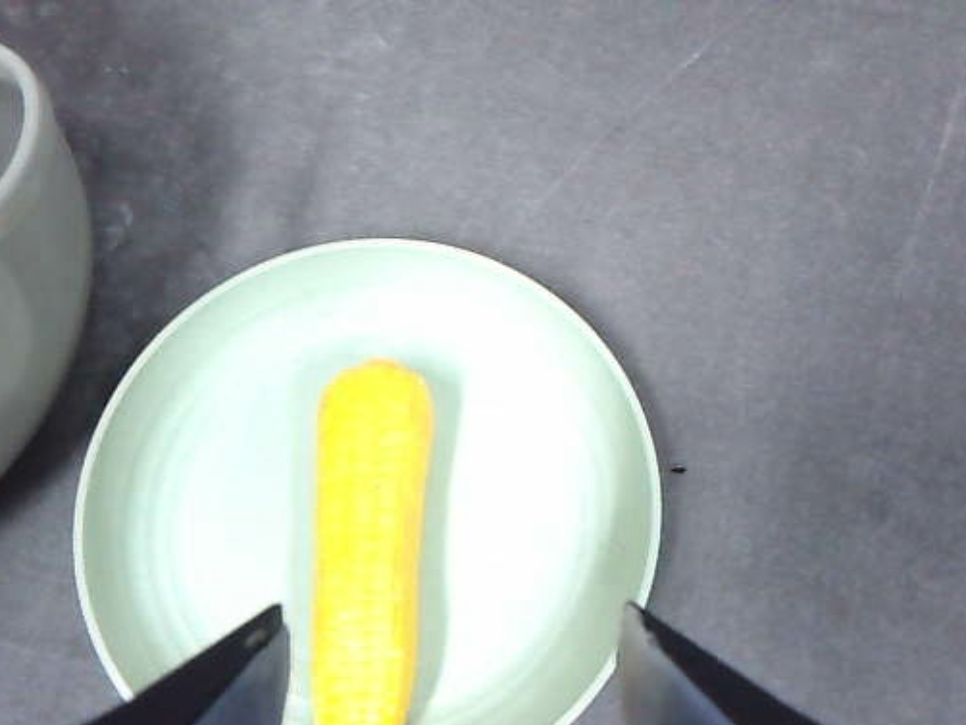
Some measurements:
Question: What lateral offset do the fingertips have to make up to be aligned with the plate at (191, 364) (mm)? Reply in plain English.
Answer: The left-right offset of the plate at (191, 364) with respect to the end effector is 97 mm left.

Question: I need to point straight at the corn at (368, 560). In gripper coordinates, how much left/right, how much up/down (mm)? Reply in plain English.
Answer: To center the corn at (368, 560) on the tool axis, the gripper moves 27 mm left and 56 mm down.

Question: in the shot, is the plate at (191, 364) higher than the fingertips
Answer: Yes.

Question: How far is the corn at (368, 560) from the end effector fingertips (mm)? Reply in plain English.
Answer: The separation between the fingertips and the corn at (368, 560) measures 142 mm.

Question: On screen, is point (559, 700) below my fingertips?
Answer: Yes.

